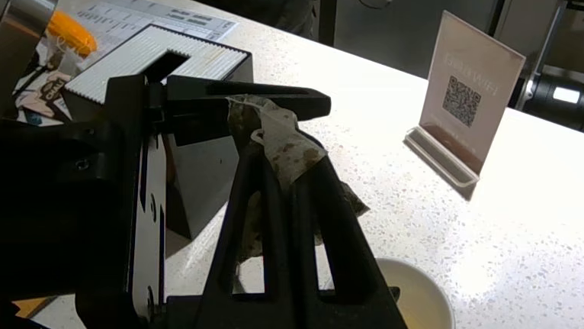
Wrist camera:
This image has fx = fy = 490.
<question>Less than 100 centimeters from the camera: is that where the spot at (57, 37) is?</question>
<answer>Yes</answer>
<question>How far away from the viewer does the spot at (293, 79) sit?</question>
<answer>About 70.7 centimeters</answer>
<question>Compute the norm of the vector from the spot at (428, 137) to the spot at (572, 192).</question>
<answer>About 16.0 centimeters</answer>
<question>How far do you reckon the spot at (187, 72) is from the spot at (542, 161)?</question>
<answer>About 41.1 centimeters</answer>
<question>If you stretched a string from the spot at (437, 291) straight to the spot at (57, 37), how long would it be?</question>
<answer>About 66.8 centimeters</answer>
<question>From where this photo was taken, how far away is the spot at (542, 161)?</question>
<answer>About 58.8 centimeters</answer>
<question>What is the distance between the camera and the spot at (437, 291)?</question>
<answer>About 36.5 centimeters</answer>
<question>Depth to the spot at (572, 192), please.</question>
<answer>About 55.5 centimeters</answer>
